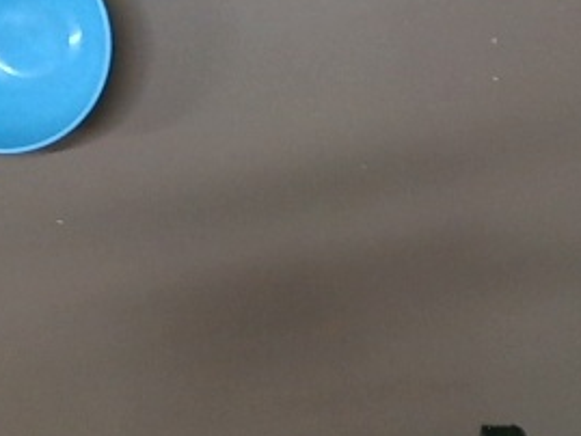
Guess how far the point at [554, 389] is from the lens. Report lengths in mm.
Roughly 587 mm

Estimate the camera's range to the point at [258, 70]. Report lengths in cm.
Roughly 53.7 cm

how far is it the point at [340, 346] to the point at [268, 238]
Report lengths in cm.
Roughly 9.0 cm

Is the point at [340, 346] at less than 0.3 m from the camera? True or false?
False

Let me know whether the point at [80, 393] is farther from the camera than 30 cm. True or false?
True

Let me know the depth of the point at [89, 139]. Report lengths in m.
Roughly 0.552 m

